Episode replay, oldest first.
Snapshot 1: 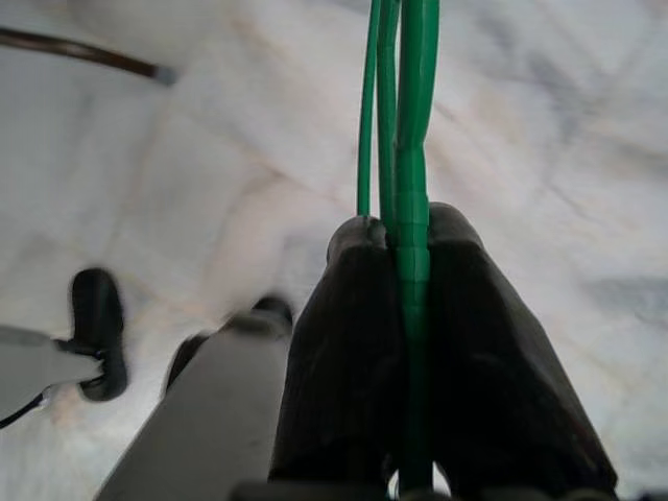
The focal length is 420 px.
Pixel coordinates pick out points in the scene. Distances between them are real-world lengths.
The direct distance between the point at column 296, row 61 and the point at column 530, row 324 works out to 62.9 centimeters.
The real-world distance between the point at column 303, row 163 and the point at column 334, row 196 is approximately 6.6 centimeters.
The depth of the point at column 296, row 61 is 61.8 centimeters.
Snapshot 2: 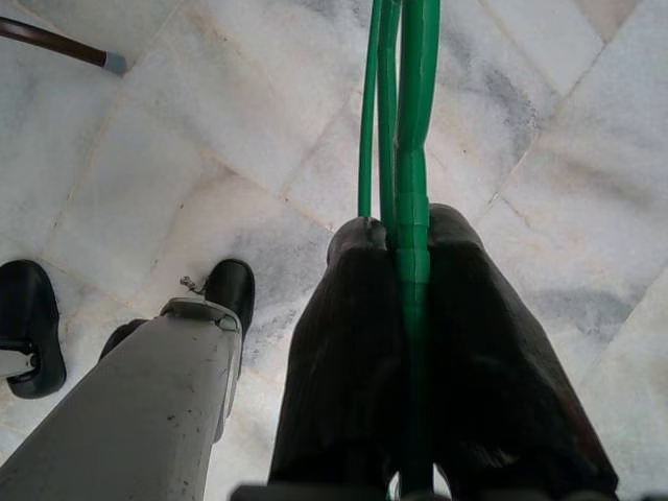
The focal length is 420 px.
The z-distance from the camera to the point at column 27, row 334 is 55.6 centimeters.
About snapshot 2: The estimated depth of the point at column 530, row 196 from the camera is 67.0 centimeters.
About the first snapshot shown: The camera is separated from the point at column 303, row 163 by 62.4 centimeters.
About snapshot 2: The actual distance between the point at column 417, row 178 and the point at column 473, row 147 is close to 62.8 centimeters.
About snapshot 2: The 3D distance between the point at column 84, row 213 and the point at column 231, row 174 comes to 21.2 centimeters.
